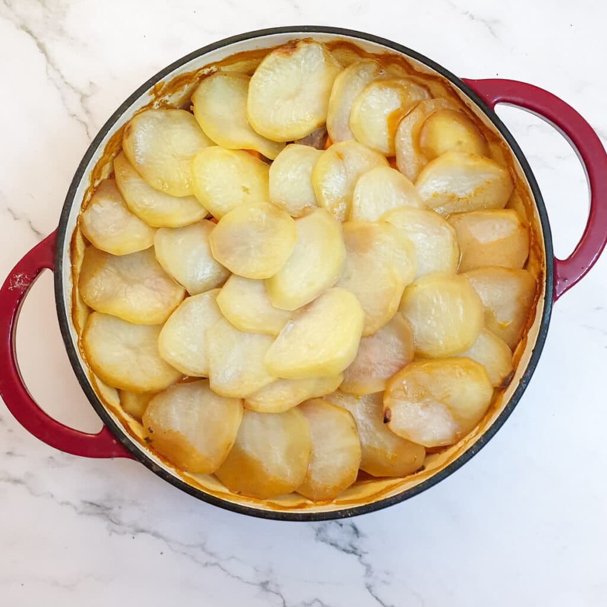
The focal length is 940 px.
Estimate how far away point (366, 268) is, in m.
0.53
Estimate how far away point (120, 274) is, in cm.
55.6
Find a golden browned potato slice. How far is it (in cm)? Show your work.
Pixel: (437, 401)
Endpoints: (385, 418), (490, 382)
Apparent size = √((490 - 385)² + (418 - 382)²) = 111 px
Physical size ≈ 6.3 cm
Depth = focal length × physical size / apparent size = 940 × 6.3 / 111 = 53.4 cm
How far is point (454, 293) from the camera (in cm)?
52.9
